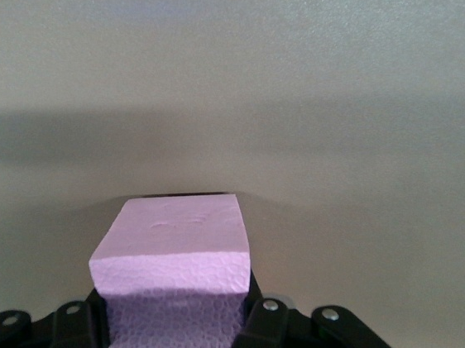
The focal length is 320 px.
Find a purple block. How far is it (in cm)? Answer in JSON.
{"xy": [170, 265], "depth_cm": 11.1}
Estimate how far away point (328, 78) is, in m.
0.163
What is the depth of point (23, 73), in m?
0.167
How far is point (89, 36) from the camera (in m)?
0.161
